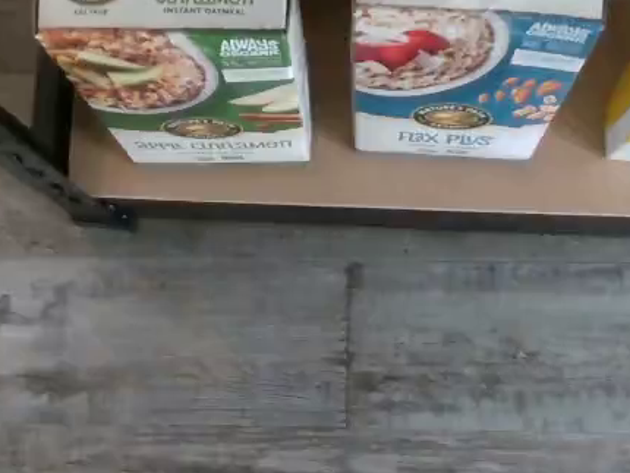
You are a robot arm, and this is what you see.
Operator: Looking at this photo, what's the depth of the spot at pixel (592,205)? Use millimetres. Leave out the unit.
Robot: 626
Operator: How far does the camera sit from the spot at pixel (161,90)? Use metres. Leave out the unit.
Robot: 0.503
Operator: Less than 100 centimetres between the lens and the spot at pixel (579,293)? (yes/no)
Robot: yes
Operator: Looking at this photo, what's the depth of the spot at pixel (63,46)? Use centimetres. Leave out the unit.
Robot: 45.8
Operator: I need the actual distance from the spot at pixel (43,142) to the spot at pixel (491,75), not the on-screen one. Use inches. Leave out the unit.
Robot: 12.0
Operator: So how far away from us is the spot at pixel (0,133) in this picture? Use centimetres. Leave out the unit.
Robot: 48.7
